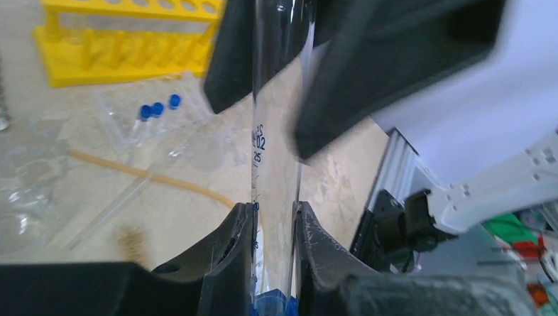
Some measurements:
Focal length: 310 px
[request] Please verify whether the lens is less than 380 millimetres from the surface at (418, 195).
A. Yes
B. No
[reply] B
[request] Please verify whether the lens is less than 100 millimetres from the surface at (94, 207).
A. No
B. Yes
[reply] A
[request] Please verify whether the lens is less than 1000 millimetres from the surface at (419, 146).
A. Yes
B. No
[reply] A
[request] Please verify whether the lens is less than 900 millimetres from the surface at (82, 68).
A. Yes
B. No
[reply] A
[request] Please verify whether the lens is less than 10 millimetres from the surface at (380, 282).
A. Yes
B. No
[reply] B
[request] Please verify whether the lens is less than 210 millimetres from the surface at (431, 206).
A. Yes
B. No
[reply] B
